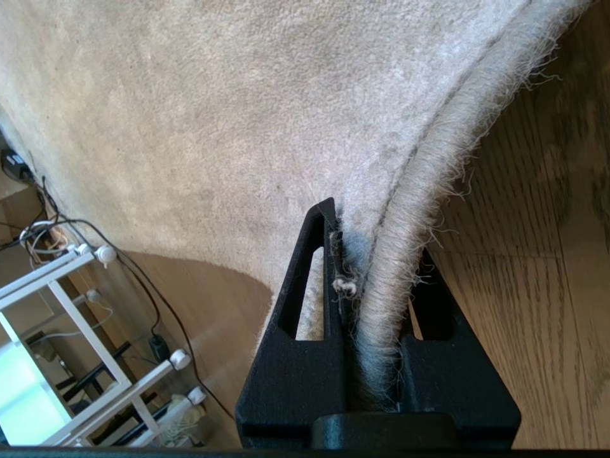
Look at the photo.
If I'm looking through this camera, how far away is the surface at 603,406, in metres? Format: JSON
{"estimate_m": 0.284}
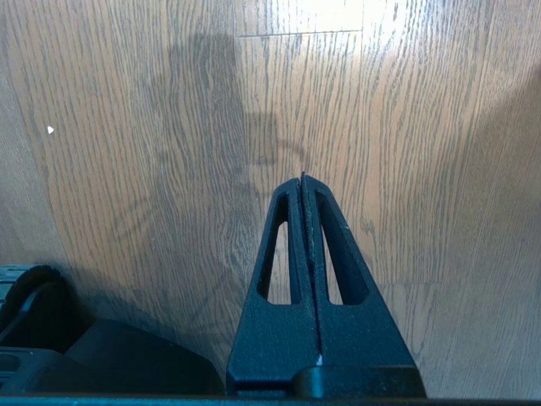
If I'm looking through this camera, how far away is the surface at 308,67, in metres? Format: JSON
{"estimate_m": 0.382}
